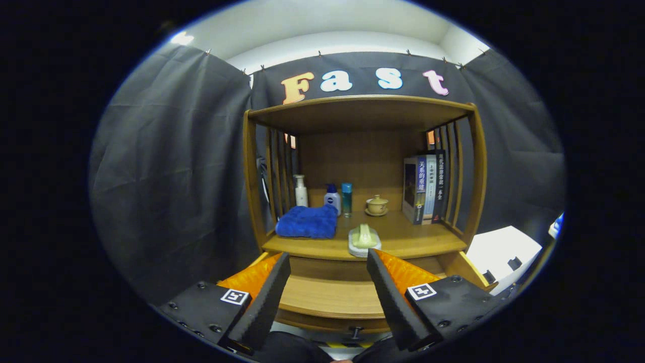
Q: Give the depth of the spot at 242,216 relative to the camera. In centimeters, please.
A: 97.6
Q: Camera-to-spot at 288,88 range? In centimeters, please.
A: 107.0
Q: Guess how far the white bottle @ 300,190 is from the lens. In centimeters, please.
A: 62.4
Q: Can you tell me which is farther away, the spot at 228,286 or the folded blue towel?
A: folded blue towel
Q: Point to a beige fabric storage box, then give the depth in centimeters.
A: not in view
